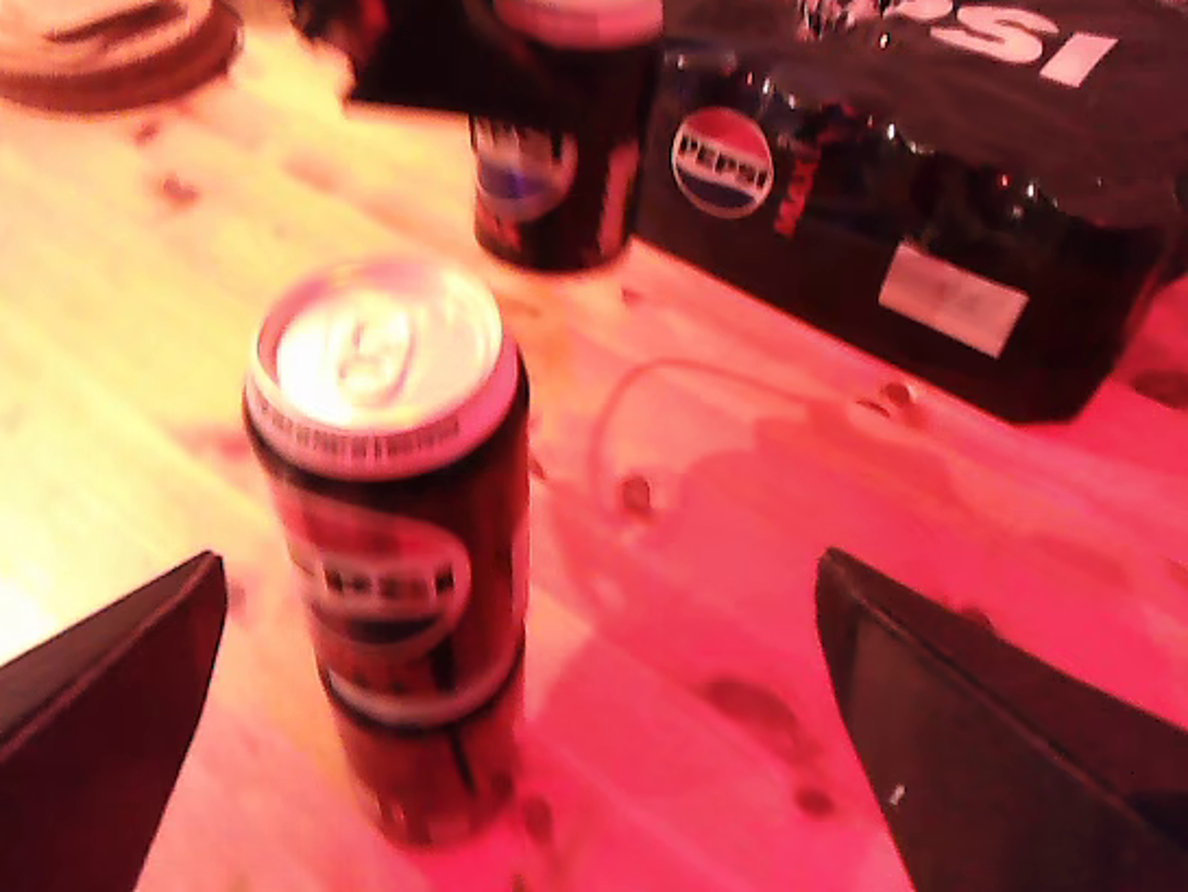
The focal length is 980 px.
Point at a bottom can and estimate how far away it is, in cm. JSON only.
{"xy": [434, 781], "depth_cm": 30.6}
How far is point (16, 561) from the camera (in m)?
0.442
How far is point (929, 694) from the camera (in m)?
0.104
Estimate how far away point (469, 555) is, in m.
0.225
